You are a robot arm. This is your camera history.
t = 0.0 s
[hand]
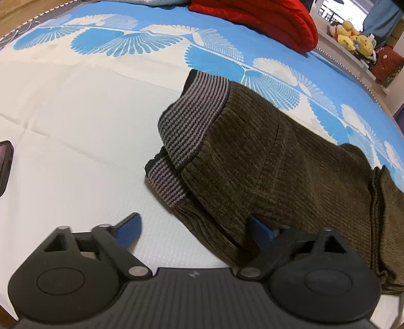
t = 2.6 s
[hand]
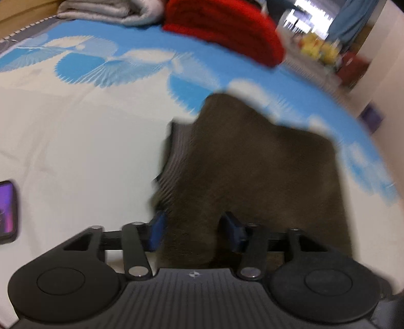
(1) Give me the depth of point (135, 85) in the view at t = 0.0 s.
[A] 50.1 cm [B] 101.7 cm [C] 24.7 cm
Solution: [C]
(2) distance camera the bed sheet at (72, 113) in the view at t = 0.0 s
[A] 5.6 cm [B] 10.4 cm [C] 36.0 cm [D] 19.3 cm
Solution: [D]
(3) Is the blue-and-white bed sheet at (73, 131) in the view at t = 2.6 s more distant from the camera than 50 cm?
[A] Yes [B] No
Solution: [B]
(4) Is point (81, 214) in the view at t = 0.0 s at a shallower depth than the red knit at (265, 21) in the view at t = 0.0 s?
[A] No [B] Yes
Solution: [B]
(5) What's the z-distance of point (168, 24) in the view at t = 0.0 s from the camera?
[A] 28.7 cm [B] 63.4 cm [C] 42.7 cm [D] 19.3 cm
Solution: [C]
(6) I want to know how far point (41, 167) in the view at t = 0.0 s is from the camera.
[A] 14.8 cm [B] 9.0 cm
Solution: [A]
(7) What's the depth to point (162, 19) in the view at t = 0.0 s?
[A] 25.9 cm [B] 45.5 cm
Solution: [B]
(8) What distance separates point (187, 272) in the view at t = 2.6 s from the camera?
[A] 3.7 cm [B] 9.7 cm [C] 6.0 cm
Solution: [C]
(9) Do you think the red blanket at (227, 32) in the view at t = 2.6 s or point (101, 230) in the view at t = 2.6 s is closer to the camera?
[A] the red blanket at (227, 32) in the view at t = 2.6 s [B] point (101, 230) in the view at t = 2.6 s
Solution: [B]
